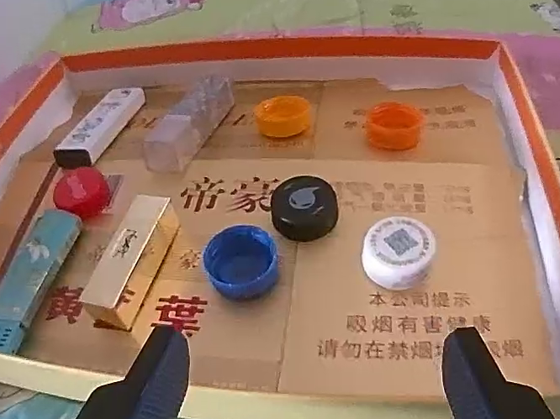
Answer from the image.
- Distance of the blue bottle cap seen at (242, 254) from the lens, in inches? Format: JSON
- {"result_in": 9}
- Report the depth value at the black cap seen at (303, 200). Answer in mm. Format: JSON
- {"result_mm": 226}
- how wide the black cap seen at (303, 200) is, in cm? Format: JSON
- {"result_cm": 3}
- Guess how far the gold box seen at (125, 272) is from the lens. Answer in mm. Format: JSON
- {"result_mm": 197}
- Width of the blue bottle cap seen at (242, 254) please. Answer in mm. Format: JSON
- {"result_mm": 31}
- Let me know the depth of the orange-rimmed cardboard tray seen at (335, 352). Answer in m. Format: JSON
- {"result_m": 0.19}
